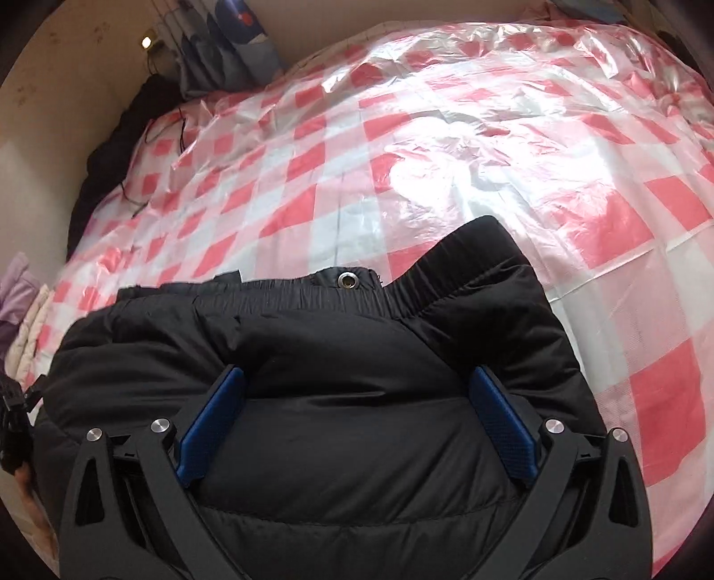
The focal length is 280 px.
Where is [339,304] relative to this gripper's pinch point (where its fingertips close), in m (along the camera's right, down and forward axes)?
(-0.010, -0.029, 0.018)

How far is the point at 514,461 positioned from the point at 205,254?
1.115ft

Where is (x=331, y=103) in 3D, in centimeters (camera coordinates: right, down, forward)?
(-4.1, -32.0, 38.6)

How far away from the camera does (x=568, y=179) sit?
5.48 inches

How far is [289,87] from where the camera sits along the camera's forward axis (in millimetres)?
482

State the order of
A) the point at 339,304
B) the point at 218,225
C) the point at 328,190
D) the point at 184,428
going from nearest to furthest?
the point at 184,428 < the point at 339,304 < the point at 328,190 < the point at 218,225

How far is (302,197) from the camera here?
0.833 ft

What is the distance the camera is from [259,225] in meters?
0.27

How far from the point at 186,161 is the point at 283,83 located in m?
0.32

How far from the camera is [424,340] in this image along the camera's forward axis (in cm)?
12.5

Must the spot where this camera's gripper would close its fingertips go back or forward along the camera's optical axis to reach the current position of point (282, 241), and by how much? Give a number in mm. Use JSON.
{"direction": "forward", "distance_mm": 99}

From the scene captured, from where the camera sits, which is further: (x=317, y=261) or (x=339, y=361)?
(x=317, y=261)

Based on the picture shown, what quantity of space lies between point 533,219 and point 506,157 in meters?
0.07

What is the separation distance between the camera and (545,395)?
9.0cm

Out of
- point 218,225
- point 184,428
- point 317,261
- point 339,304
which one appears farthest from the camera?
point 218,225

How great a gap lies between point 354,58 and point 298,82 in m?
0.14

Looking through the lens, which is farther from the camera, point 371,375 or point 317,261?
point 317,261

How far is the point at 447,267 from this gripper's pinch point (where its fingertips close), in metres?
0.07

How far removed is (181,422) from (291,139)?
1.352 ft

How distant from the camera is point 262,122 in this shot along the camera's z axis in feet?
1.43

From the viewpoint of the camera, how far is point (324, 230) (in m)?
0.21

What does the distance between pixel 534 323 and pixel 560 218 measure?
79 mm

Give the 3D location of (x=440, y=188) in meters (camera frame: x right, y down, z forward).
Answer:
(0.062, -0.075, 0.183)

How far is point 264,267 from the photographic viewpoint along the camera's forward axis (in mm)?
221

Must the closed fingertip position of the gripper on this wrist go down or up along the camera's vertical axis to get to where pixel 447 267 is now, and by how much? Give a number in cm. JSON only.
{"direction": "up", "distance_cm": 4.8}

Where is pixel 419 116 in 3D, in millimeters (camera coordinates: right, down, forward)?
(72, -197, 258)
